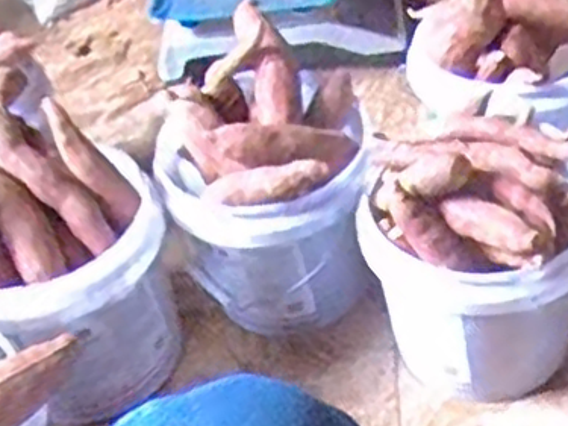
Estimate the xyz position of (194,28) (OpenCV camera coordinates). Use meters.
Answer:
(-0.113, -0.238, 1.206)

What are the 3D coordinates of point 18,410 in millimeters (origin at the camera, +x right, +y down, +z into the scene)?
(-182, 137, 659)

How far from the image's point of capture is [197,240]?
0.86 m

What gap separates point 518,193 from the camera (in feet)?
2.40

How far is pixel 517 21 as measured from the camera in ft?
2.81

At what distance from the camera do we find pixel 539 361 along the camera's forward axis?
0.83 m

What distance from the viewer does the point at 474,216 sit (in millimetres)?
725

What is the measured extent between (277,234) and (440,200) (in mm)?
162

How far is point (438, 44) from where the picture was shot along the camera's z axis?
88.4 centimetres

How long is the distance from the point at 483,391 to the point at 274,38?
38.6 centimetres

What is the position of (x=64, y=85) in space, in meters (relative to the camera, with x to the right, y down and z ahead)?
(-0.304, -0.178, 1.327)

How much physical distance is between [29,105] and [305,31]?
1.151ft

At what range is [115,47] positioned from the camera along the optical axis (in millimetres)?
1407

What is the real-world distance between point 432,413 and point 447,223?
0.700 feet

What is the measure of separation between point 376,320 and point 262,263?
165mm

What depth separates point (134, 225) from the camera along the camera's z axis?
796 mm

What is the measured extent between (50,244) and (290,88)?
26.1 centimetres

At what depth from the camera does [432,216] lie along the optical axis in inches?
28.88
